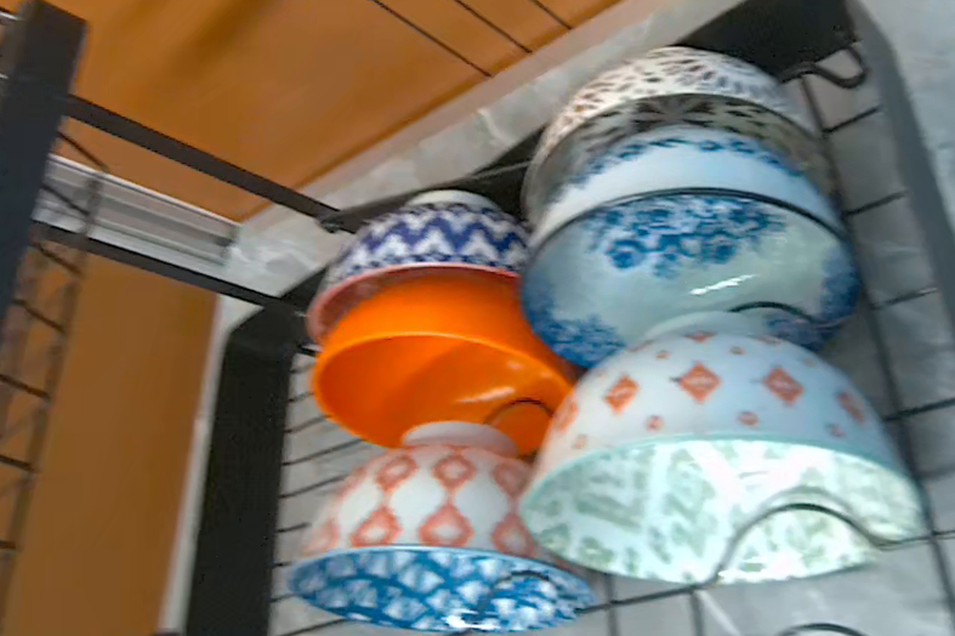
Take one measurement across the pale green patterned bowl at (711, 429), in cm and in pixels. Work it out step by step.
Real span: about 9.9 cm
Edges: (541, 452), (892, 444)
Span in pixels = sqrt((892 - 541)^2 + (452 - 444)^2) = 351 px
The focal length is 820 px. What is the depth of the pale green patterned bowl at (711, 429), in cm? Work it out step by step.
Distance from the camera = focal length * real span / span in pixels = 820 * 9.9 / 351 = 23.1 cm
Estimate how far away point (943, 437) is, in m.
0.279
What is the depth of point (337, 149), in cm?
63.6
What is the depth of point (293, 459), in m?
0.527
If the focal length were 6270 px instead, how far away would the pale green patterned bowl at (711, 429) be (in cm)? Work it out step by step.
Distance from the camera = focal length * real span / span in pixels = 6270 * 9.9 / 351 = 176.8 cm
